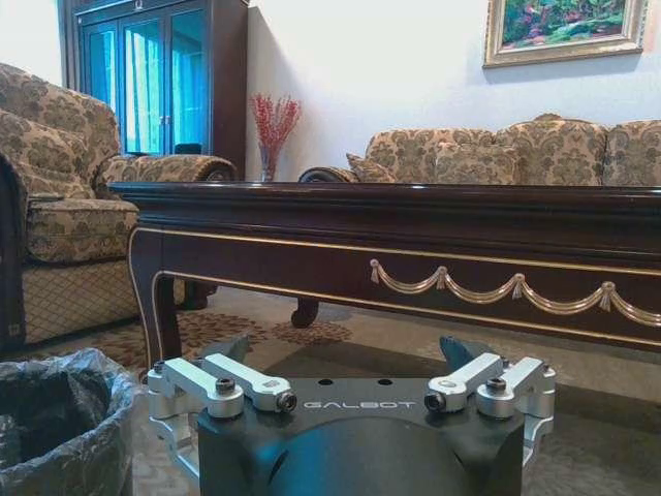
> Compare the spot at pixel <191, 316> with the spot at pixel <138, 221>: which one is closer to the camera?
The spot at pixel <138, 221>, by the look of it.
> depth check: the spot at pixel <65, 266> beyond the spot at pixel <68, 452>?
yes
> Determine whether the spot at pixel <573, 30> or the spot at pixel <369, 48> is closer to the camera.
The spot at pixel <573, 30> is closer.
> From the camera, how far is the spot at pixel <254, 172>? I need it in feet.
It's 11.0 feet away.
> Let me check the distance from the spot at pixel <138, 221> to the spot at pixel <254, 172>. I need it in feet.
roughly 8.1 feet
